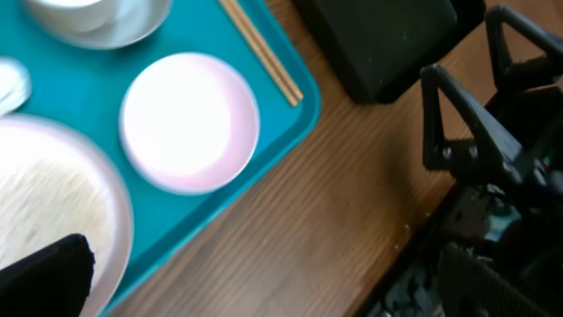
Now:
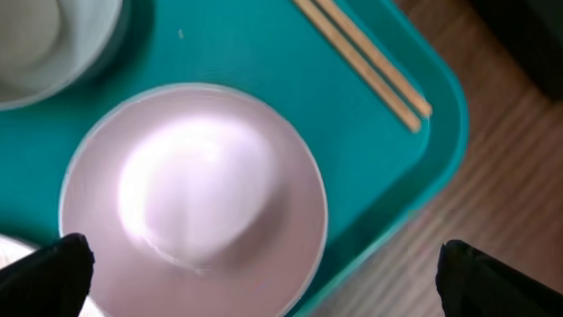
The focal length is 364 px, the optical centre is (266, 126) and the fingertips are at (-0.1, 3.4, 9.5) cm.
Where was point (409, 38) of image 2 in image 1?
[295, 58]
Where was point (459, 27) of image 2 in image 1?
[316, 60]
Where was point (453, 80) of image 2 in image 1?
[313, 84]
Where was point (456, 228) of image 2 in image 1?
[311, 164]
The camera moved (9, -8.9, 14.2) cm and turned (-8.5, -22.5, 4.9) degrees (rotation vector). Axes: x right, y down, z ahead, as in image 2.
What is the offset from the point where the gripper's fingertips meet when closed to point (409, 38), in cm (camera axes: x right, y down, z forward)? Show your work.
Same point in image 1: (295, 58)
Lens distortion: small
Corrected for the turn = (295, 58) rotated by (8.5, 22.5, -4.9) degrees = (447, -22)
Disparity in y = -22 - 38 = -60 px
Pixels from centre = -22 - 126 = -148 px
Depth = (focal length * move down - pixels from centre * move ahead) / disparity = (364 * (-8.9) - (-148) * 14.2) / (-60) = (-3239.6 - (-2101.6)) / (-60) = -1138 / (-60) = 19.0 cm
Right of the camera = (x - centre x) * depth / focal length = (409 - 266) * 19.0 / 364 = 7.5 cm
Down from the camera = (y - centre y) * depth / focal length = (38 - 126) * 19.0 / 364 = -4.6 cm
Offset = (right, down, depth) - fingertips = (7.5, -4.6, 19.0) - (-0.1, 3.4, 9.5) = (7.6, -8.0, 9.5) cm
Is that point where the fingertips would close? no
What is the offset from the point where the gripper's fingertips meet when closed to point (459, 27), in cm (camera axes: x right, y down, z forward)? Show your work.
Same point in image 1: (316, 60)
Lens distortion: small
Corrected for the turn = (316, 60) rotated by (8.5, 22.5, -4.9) degrees = (475, -25)
Disparity in y = -25 - 27 = -52 px
Pixels from centre = -25 - 126 = -151 px
Depth = (focal length * move down - pixels from centre * move ahead) / disparity = (364 * (-8.9) - (-151) * 14.2) / (-52) = (-3239.6 - (-2144.2)) / (-52) = -1095.4 / (-52) = 21.1 cm
Right of the camera ~ 11.3 cm
Down from the camera ~ -5.8 cm
Offset = (right, down, depth) - fingertips = (11.3, -5.8, 21.1) - (-0.1, 3.4, 9.5) = (11.4, -9.2, 11.6) cm
Is that point where the fingertips would close? no
